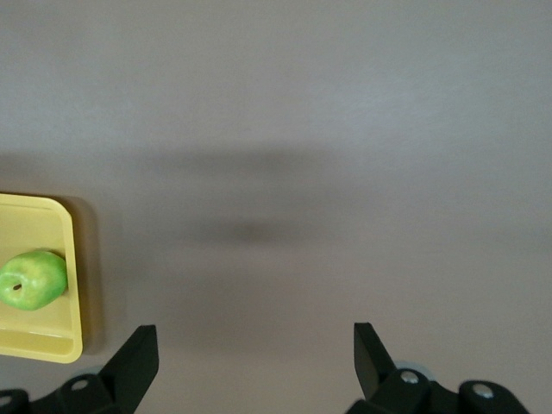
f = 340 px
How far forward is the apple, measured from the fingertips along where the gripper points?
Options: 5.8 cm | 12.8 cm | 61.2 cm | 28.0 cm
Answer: 28.0 cm
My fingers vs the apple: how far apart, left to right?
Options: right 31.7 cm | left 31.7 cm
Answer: left 31.7 cm
